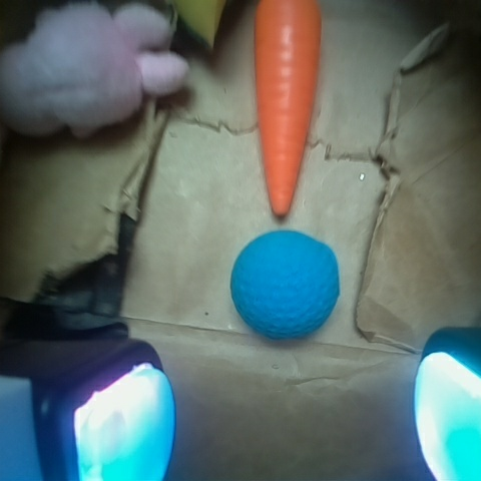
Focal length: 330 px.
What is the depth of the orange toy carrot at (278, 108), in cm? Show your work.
True span ~ 2.2 cm
Endpoints: (258, 108), (312, 108)
Span in pixels = 312 - 258 = 54 px
Distance from the camera = focal length * true span / span in pixels = 330 * 2.2 / 54 = 13.4 cm
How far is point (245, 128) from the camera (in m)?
0.148
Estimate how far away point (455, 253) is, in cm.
14.6
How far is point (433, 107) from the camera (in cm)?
14.6
